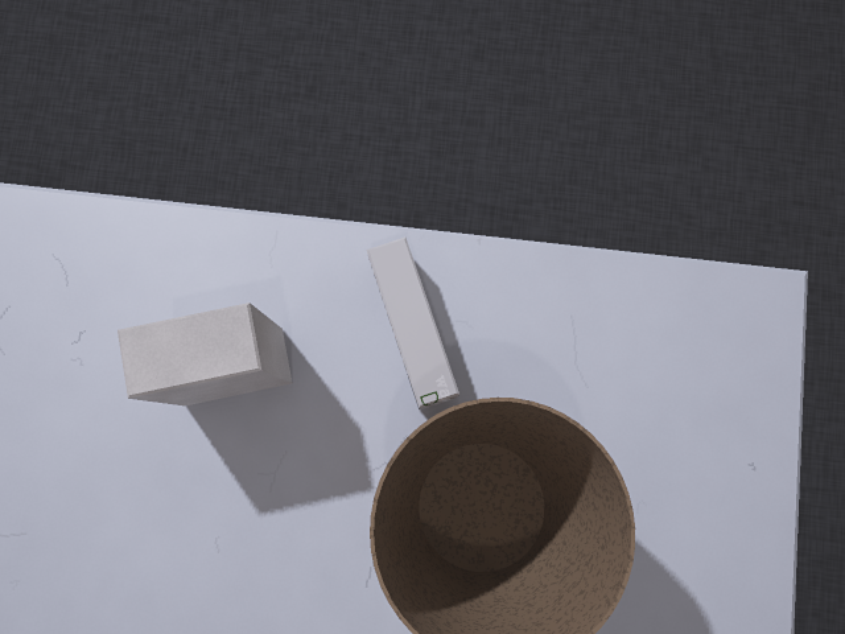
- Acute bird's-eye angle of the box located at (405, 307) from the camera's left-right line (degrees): 71
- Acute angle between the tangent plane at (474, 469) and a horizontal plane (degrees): 0
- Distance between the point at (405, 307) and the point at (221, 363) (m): 0.068
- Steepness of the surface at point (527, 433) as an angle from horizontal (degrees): 79
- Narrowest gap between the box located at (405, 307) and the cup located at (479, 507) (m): 0.011
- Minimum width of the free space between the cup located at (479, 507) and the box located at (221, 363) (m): 0.047
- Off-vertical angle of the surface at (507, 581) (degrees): 14
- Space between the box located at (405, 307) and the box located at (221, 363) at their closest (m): 0.039
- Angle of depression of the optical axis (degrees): 81
